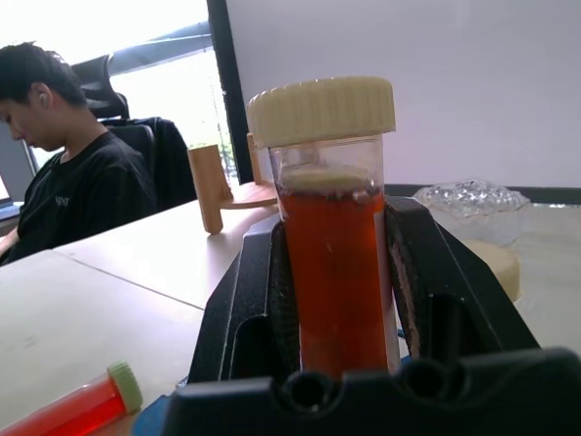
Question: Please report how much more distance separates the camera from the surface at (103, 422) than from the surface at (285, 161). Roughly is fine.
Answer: 6 in

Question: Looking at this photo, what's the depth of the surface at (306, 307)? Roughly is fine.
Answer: 4 in

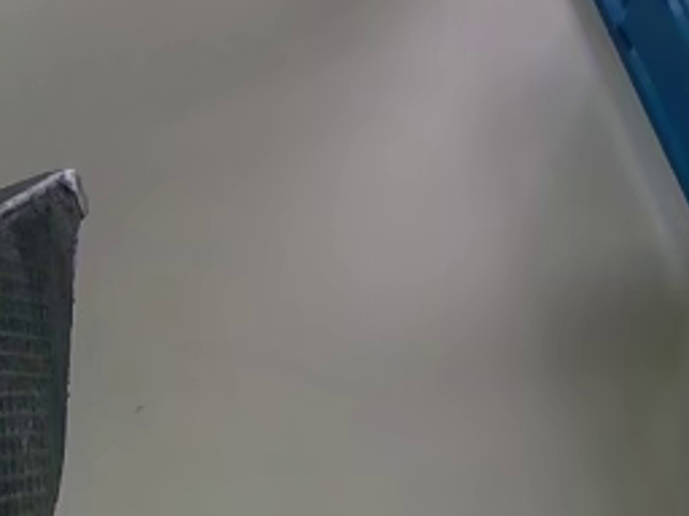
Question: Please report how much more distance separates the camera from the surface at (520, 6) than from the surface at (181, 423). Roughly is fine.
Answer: 3 in

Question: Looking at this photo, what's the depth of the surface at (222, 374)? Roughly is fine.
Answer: 10 in

